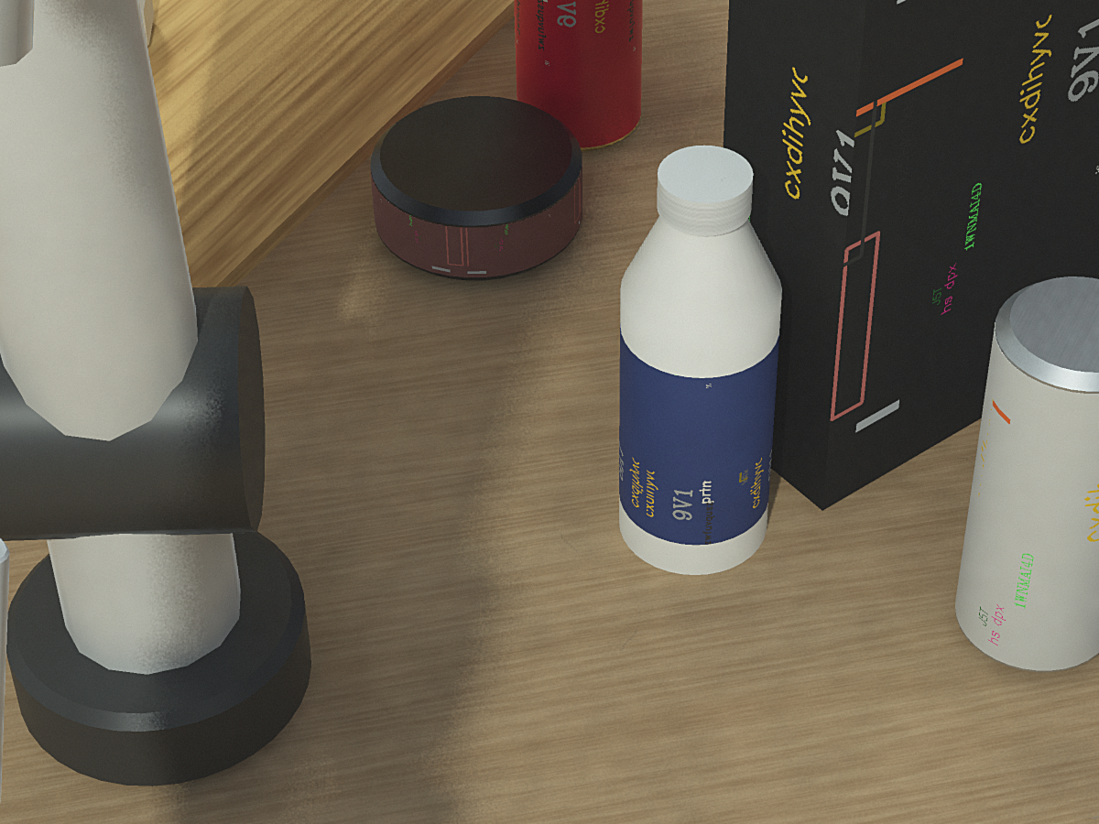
Compute the depth difference, the point at <227, 6> minus the can located at <1037, 485>. Report lengths in mm. 348
Guess how far the point at <182, 161> is from the lens. Report lengths in mm. 1025
What's the spatial distance between the can located at <1037, 485> and the point at <142, 384>? Report lengths in mm. 277
How far does the camera sit from the bottle located at <698, 371>? Report lengths in mm. 793
Give me the direct distance from the point at <617, 92> to the bottle located at <698, 371>. Report lengths in mm. 258
Checking: how far is the point at <615, 423> from my camera right now? Report lengths in mm. 916
